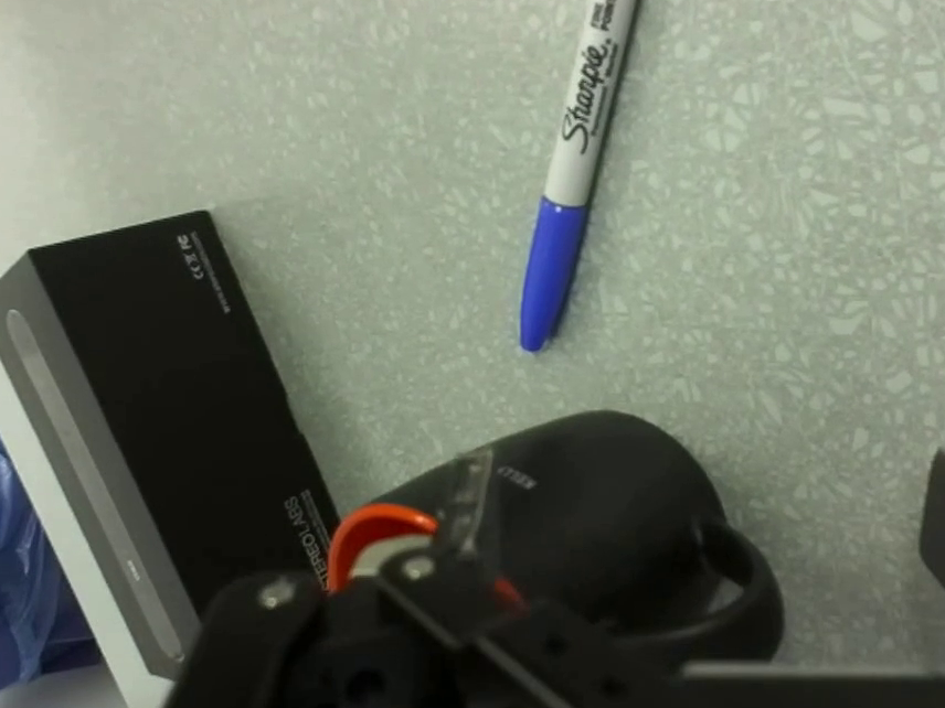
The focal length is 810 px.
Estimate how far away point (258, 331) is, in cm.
37.4
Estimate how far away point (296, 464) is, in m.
0.379
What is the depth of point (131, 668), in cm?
75.2
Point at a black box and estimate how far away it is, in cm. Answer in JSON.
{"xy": [118, 318], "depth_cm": 33.1}
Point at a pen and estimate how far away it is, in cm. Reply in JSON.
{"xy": [560, 227], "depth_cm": 23.1}
